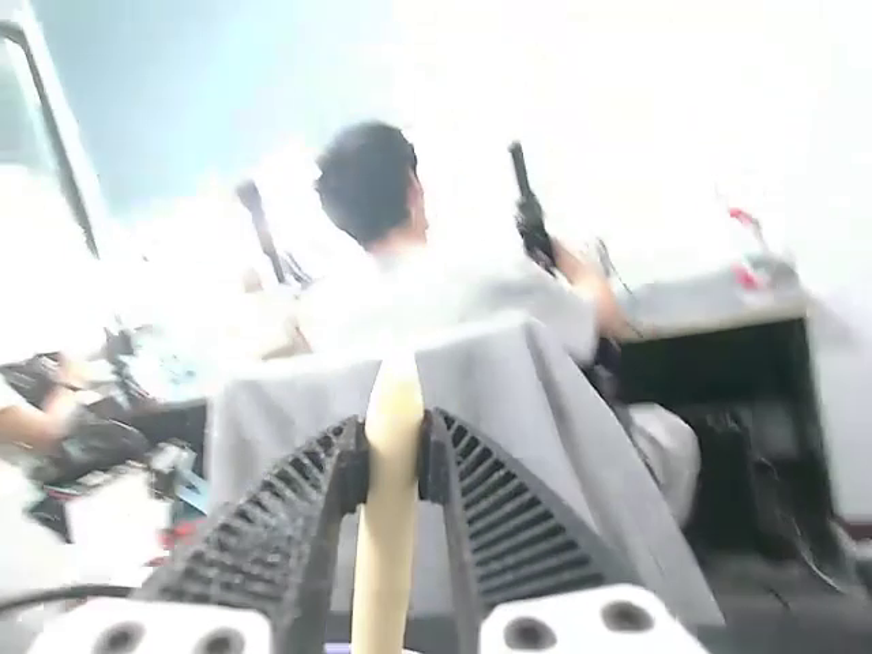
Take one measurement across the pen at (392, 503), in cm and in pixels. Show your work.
Actual size: about 1.1 cm
Edges: (367, 501), (416, 505)
Size in pixels = sqrt((416 - 367)^2 + (505 - 501)^2) = 49 px
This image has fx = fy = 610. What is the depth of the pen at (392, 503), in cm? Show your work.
Depth = focal length * actual size / size in pixels = 610 * 1.1 / 49 = 13.7 cm
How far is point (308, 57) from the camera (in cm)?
221.5
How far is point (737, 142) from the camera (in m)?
1.566
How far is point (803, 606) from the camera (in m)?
0.439
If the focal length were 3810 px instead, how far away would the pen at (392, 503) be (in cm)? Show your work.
Depth = focal length * actual size / size in pixels = 3810 * 1.1 / 49 = 85.5 cm
